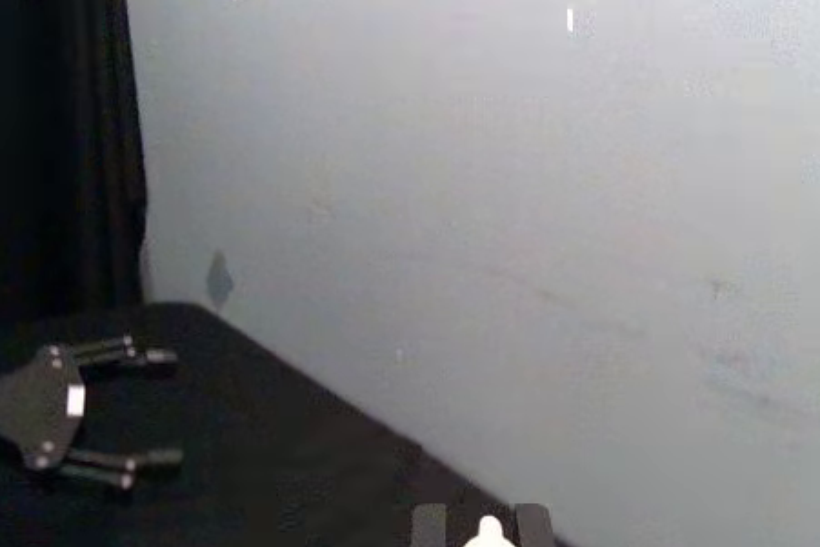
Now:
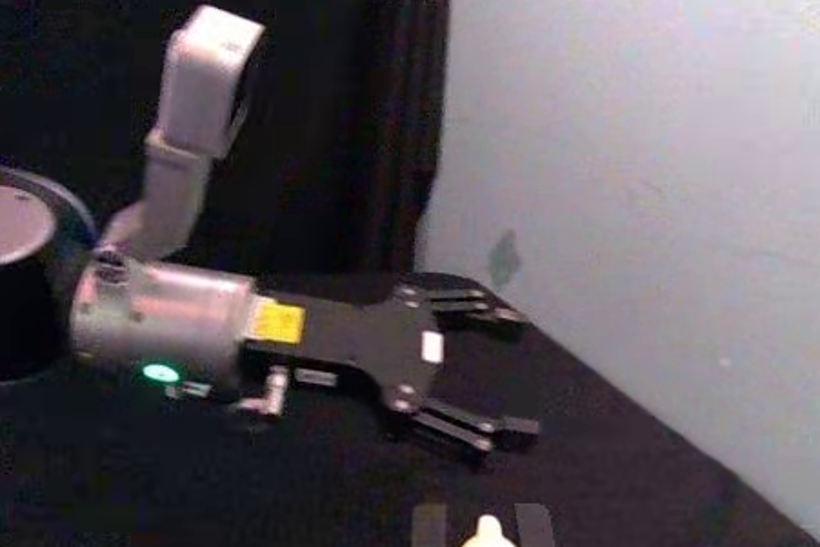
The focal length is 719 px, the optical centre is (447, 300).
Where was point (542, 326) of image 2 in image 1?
[258, 339]
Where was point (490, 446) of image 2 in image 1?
[132, 482]
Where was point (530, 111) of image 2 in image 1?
[216, 137]
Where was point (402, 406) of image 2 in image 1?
[42, 463]
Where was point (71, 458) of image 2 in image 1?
out of view
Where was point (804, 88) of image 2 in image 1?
[415, 113]
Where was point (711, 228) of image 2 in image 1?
[371, 237]
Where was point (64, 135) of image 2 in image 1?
out of view
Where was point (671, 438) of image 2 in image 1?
[368, 426]
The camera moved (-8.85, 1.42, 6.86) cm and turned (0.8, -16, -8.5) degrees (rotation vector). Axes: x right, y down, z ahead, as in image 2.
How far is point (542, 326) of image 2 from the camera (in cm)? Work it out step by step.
Match in image 1: (258, 339)
Lens distortion: small
With the camera's turn undone = (258, 339) rotated by (-0.8, 16, 8.5) degrees = (458, 335)
Parallax in x = 458 - 542 = -84 px
Pixels from centre = 458 - 447 = 11 px
Depth = (focal length · move right - pixels from centre · move ahead) / parallax = (719 · (-8.85) - 11 · 6.86) / (-84) = (-6363.15 - 75.46) / (-84) = -6438.61 / (-84) = 76.7 cm
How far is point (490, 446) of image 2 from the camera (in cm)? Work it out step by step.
Match in image 1: (132, 482)
Lens distortion: small
With the camera's turn undone = (132, 482) rotated by (-0.8, 16, 8.5) degrees = (327, 447)
Parallax in x = 327 - 490 = -163 px
Pixels from centre = 327 - 447 = -120 px
Depth = (focal length · move right - pixels from centre · move ahead) / parallax = (719 · (-8.85) - (-120) · 6.86) / (-163) = (-6363.15 - (-823.2)) / (-163) = -5539.95 / (-163) = 34.0 cm
